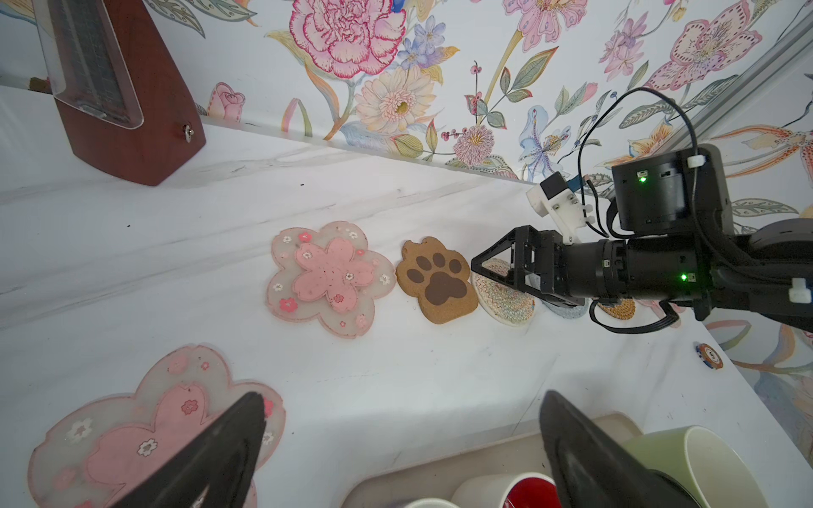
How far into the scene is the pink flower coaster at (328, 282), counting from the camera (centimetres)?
Approximately 33.8 centimetres

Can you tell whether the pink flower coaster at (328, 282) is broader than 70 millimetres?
Yes

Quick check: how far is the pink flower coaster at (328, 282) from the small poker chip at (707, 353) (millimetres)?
Approximately 648 millimetres

